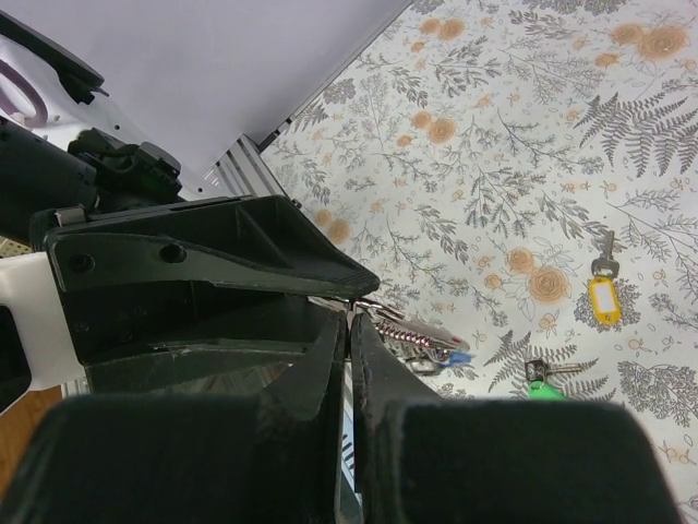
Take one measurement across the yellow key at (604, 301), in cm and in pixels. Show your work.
Real size: about 5.0 cm
Opposite edges: (598, 276), (610, 325)
Apparent size = sqrt((610 - 598)^2 + (325 - 276)^2) = 50 px
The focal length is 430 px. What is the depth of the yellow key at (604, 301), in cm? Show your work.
Distance = focal length * real size / apparent size = 430 * 5.0 / 50 = 43.0 cm
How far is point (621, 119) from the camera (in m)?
0.478
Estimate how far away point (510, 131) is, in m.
0.540
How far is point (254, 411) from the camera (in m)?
0.034
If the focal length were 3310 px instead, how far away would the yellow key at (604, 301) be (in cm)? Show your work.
Distance = focal length * real size / apparent size = 3310 * 5.0 / 50 = 331.0 cm
